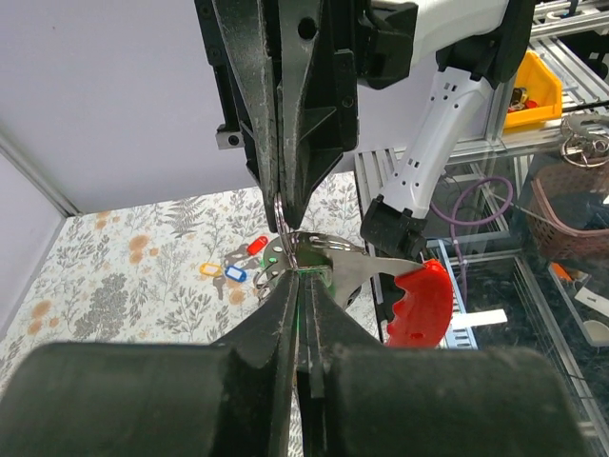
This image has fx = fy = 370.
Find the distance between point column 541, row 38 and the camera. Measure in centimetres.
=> ~102.3 centimetres
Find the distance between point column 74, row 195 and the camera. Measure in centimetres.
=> ~91.8 centimetres
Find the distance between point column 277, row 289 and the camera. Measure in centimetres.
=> ~11.8 centimetres
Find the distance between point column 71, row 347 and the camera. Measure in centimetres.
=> ~3.3 centimetres
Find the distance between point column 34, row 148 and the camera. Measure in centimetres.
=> ~81.1 centimetres
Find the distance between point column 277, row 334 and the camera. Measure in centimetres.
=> ~8.3 centimetres
